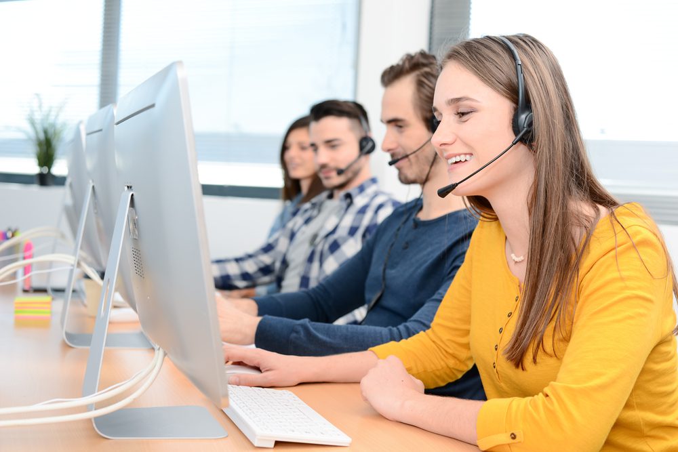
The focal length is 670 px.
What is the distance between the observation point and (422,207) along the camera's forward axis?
172 cm

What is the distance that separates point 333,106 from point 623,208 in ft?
5.78

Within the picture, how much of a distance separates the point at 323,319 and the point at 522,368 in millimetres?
848

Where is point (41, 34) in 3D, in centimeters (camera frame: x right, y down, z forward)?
(-172, -110, 389)

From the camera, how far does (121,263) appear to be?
40.2 inches

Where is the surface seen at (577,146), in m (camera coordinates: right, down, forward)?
(0.37, -0.12, 1.03)

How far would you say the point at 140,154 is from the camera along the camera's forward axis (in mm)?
821

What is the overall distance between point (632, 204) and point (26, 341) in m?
1.21

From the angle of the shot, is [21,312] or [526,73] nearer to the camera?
[526,73]

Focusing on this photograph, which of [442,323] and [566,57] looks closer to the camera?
[442,323]

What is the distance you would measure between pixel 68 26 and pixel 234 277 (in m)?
2.01

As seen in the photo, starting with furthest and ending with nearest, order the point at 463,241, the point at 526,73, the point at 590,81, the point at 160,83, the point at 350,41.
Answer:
the point at 350,41 → the point at 590,81 → the point at 463,241 → the point at 526,73 → the point at 160,83

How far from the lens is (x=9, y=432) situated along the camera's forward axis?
2.80ft

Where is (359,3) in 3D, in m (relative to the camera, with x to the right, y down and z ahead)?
(0.10, -1.04, 3.14)

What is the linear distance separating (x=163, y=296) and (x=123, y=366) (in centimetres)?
50

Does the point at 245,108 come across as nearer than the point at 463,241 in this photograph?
No

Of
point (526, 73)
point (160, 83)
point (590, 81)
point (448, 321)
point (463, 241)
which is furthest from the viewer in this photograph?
point (590, 81)

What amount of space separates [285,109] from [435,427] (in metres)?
2.74

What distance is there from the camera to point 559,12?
275 cm

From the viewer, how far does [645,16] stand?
2.59 meters

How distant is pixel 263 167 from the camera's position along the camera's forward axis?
355cm

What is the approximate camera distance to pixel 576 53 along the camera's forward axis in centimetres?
270

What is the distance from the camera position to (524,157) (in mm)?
1066
